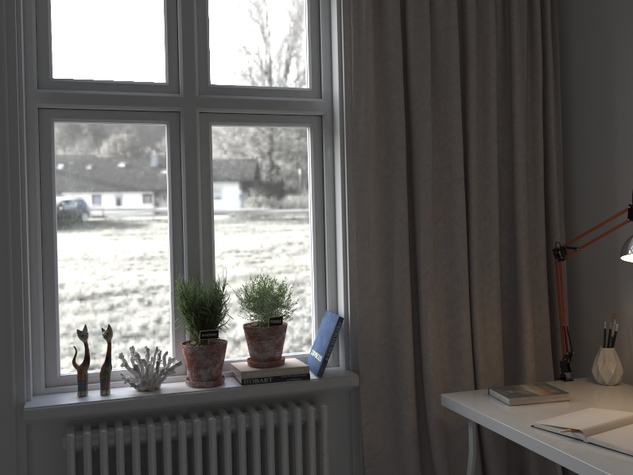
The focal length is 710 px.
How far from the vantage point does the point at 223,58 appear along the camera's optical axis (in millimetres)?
2513

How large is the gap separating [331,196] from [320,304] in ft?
1.32

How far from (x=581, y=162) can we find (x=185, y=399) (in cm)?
167

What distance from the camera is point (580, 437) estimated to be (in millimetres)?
1823

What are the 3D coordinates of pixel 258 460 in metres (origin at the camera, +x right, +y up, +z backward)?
(-0.19, -0.73, -2.32)

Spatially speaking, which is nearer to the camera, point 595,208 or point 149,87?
point 149,87

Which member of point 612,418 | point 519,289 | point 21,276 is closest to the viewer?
point 612,418

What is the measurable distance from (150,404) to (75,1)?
135cm

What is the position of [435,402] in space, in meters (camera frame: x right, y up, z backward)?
(0.41, -0.57, -2.45)

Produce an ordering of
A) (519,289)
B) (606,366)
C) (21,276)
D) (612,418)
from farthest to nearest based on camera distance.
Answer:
(519,289)
(606,366)
(21,276)
(612,418)

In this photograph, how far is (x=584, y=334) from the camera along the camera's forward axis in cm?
267

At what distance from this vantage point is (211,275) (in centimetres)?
249

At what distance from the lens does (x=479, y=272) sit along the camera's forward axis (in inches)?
101

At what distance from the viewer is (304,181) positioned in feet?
8.58

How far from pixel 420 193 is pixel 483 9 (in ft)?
2.47

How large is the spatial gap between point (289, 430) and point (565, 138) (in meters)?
1.53

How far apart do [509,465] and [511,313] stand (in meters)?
0.57

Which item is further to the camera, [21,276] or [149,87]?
[149,87]

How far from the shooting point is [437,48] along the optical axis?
253 centimetres

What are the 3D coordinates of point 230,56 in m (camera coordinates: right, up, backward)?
(-0.31, 0.65, -2.52)

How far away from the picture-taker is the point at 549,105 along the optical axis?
104 inches

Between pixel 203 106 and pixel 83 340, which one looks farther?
pixel 203 106

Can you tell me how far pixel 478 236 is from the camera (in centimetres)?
256
